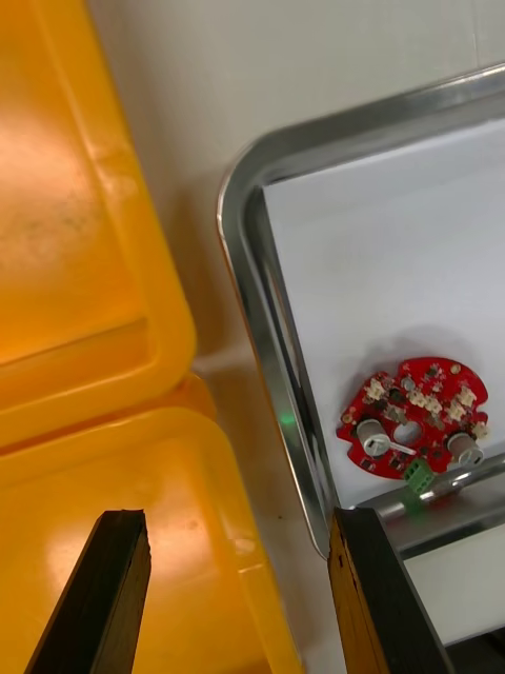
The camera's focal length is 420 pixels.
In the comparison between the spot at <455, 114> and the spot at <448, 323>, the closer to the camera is the spot at <455, 114>.
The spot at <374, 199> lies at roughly 0.228 meters from the camera.
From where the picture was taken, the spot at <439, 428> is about 0.258 meters away.
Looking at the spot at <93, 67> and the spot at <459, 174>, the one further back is the spot at <459, 174>.
